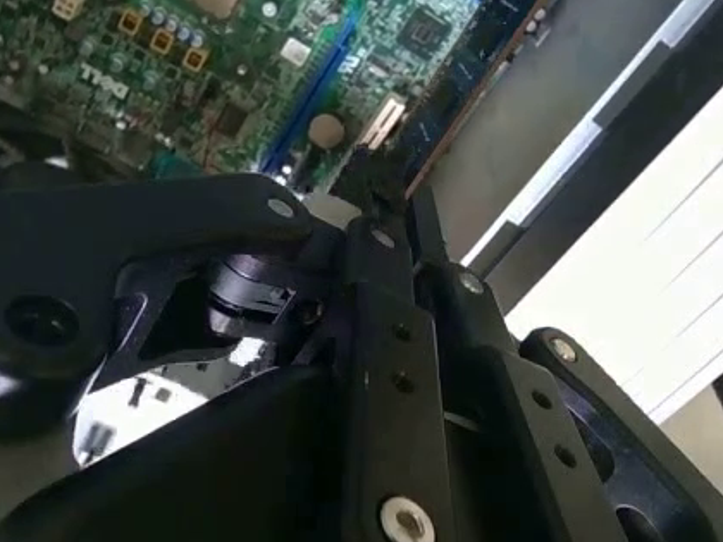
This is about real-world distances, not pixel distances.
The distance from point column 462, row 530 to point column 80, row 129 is 37.0 centimetres.
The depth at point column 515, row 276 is 25.1 centimetres.
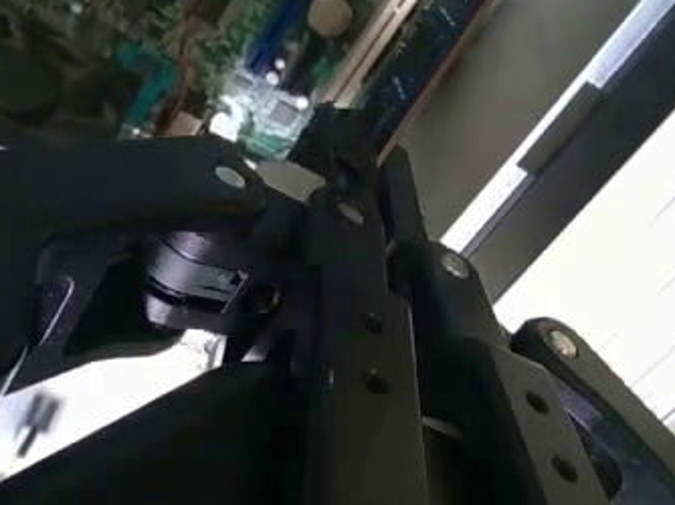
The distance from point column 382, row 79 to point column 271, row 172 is 4.4 centimetres.
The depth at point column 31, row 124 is 26.3 centimetres.
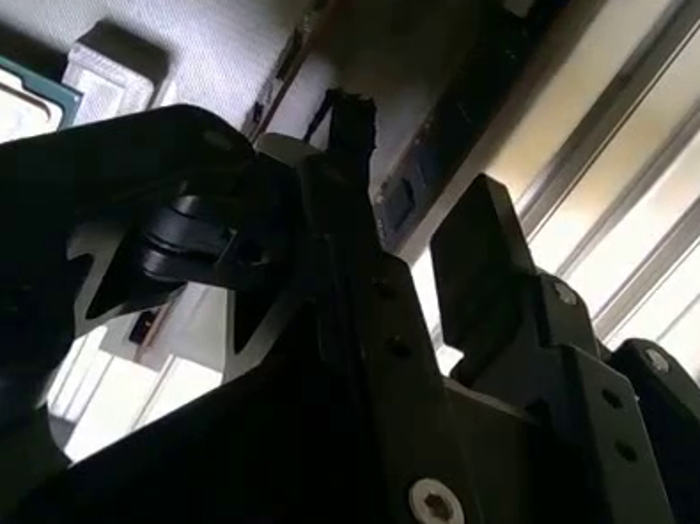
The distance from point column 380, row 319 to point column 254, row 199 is 3.7 centimetres.
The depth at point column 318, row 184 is 11.3 centimetres.
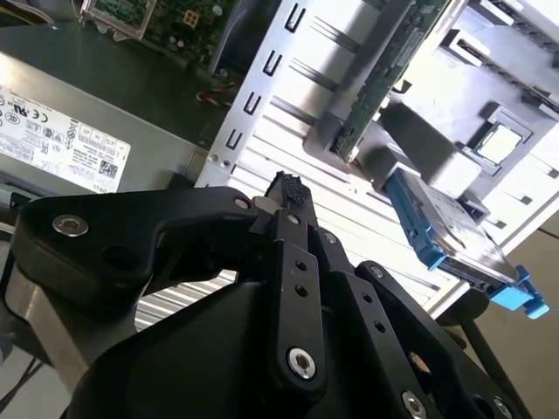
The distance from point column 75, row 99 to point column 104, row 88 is 1.9 centimetres.
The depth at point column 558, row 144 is 36.9 centimetres.
